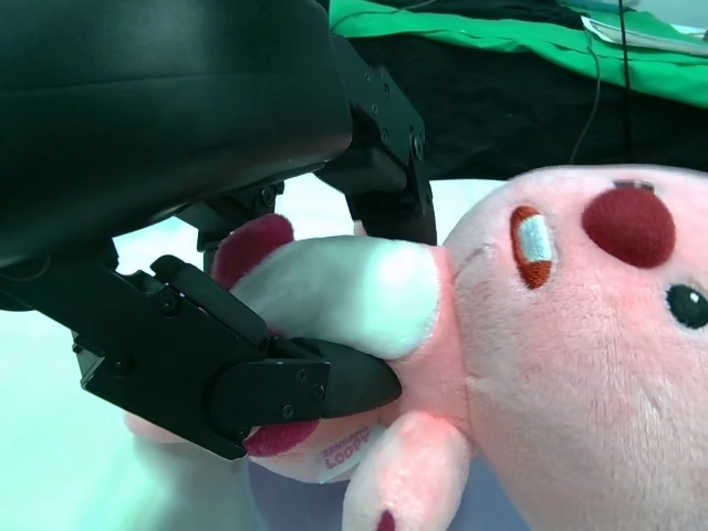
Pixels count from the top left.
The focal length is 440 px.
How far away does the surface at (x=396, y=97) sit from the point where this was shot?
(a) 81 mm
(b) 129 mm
(b)
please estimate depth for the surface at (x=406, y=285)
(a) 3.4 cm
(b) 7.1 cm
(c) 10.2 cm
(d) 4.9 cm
(c)
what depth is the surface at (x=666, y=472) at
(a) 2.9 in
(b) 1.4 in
(a)
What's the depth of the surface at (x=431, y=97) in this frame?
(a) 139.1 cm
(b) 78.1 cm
(b)
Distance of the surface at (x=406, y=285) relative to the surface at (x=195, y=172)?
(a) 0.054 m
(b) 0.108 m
(a)
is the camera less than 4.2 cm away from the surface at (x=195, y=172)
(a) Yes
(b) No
(b)
